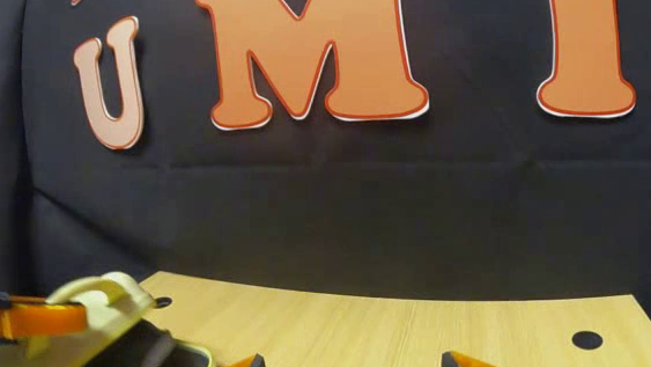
Input: Please give distance of point (579,278) from point (245,86). I need it in millimeters. Just the number.
Output: 669
Input: How far away from the viewer does point (165,306) sit (millimeters)? Just the number.
Output: 705
Input: If you stretched a string from point (453,65) straight to point (145,177), how long would it be (millimeters)? Just the number.
Output: 632
Input: Tell me: point (223,210) or point (245,86), which is nearer the camera?
Output: point (245,86)
